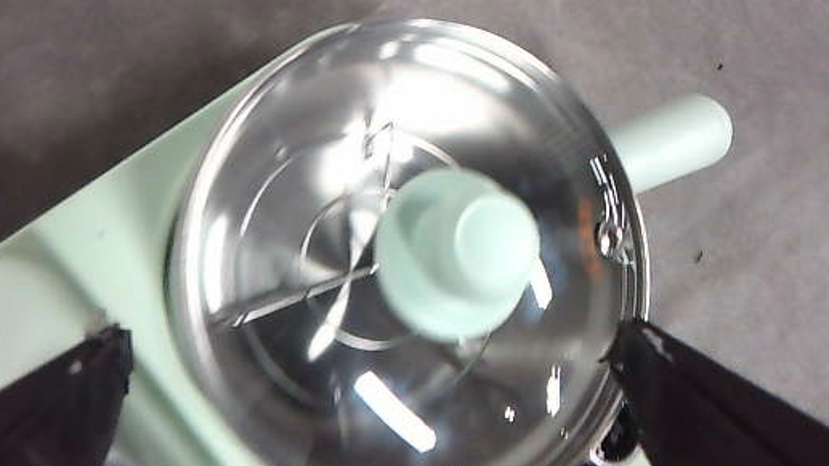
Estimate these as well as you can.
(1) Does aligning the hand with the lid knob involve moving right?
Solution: Yep.
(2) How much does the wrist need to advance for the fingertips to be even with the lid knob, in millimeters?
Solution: About 63 mm.
